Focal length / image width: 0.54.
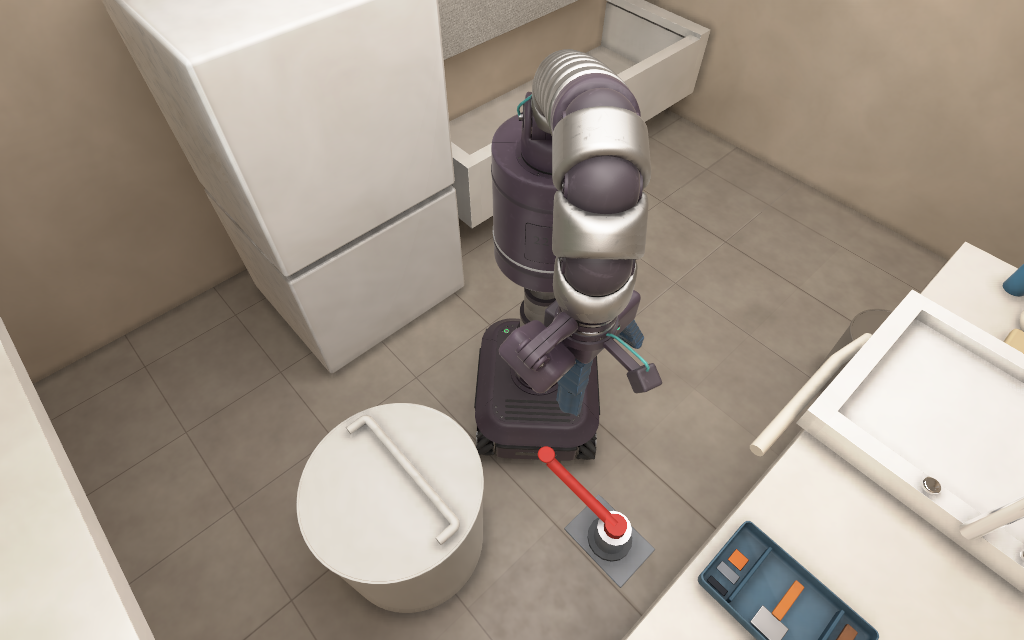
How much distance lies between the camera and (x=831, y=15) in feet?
7.966

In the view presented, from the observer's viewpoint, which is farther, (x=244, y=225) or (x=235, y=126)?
(x=244, y=225)

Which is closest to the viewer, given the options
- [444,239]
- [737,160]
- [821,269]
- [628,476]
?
[628,476]

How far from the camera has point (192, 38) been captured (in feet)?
4.177

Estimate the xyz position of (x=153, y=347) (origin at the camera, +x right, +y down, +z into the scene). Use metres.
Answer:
(-1.447, 0.111, 2.300)

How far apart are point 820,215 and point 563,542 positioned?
205.6 cm

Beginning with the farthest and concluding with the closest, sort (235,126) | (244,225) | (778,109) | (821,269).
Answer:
1. (778,109)
2. (821,269)
3. (244,225)
4. (235,126)

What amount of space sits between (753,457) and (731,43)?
203.5 centimetres

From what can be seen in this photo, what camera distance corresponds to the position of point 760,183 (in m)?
2.935

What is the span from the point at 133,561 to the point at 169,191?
128.0 centimetres

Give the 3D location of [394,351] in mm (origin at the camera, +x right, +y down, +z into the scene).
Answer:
(-474, 127, 2296)

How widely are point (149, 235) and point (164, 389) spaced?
0.588m

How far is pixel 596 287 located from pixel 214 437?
1.980 metres

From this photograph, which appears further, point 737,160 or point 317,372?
point 737,160

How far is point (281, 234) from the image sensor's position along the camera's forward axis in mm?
1652

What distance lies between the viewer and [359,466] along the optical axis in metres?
1.523

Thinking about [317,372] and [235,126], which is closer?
[235,126]

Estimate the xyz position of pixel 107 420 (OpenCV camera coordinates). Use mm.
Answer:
(-1494, 371, 2103)

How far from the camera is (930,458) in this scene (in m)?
1.046

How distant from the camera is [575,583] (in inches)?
69.98

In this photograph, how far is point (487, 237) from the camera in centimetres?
268.7

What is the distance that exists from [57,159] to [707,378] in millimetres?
2362

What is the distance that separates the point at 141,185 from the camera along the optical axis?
202.6 cm
